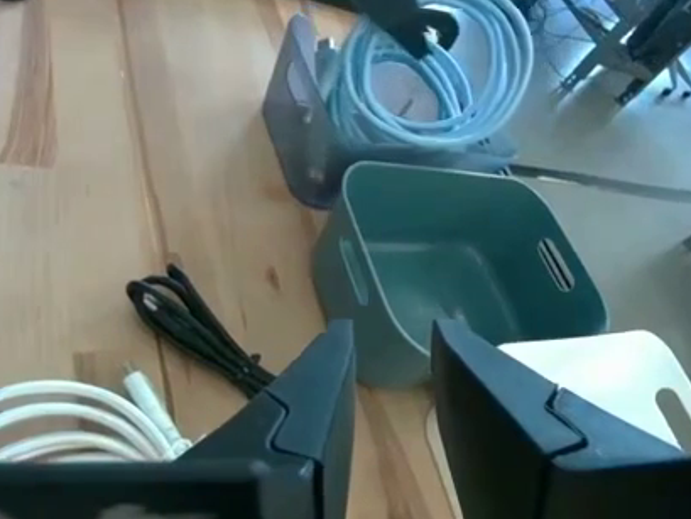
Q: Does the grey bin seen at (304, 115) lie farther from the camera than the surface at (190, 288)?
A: Yes
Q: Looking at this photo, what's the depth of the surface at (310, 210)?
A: 0.436 metres
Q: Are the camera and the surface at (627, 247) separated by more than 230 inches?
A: No
